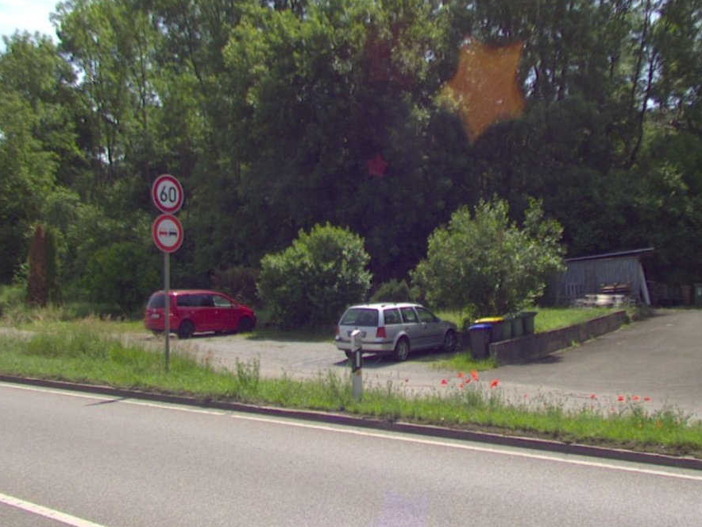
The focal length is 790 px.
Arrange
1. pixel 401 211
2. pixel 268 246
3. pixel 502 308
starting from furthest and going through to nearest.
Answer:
pixel 268 246 → pixel 401 211 → pixel 502 308

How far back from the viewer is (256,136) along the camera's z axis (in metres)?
39.9

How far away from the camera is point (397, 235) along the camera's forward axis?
36936mm

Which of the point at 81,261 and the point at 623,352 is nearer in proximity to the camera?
the point at 623,352

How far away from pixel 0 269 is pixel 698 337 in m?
44.5

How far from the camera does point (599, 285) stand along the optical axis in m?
33.4

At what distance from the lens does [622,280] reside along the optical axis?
3313 cm

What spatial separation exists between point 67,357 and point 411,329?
875 cm

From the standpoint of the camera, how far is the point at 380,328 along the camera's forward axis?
1999cm

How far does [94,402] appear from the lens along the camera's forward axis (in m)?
11.1

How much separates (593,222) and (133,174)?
44.1 metres

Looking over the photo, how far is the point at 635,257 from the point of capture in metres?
35.8

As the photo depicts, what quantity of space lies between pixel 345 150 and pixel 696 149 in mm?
18594

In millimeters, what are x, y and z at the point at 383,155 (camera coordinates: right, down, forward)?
(1544, -5012, 37939)

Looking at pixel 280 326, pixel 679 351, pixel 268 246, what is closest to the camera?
pixel 679 351

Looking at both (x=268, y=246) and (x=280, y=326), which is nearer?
(x=280, y=326)

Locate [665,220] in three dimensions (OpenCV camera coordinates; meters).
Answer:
(14.97, -1.98, 37.72)

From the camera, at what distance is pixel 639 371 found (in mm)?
17991

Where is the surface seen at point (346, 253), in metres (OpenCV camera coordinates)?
(-0.17, -0.35, 28.71)

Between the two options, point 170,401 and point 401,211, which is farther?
point 401,211

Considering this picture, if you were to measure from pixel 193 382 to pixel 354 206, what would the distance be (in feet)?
85.4

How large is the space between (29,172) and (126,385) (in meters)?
48.6

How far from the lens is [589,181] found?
3848 centimetres
